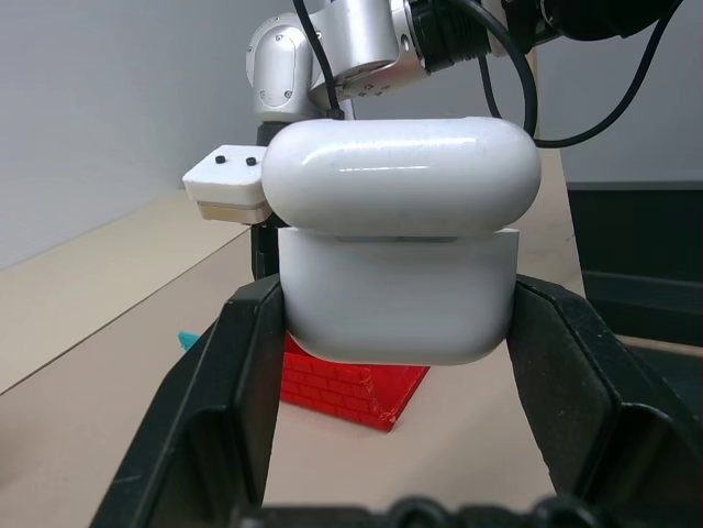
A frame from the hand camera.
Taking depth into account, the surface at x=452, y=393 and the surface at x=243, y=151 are 6 in apart.
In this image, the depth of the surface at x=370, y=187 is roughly 3 in.
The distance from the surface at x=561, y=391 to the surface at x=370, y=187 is 2 in.
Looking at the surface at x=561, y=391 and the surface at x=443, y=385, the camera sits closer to the surface at x=561, y=391.
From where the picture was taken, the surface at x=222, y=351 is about 3 in away.
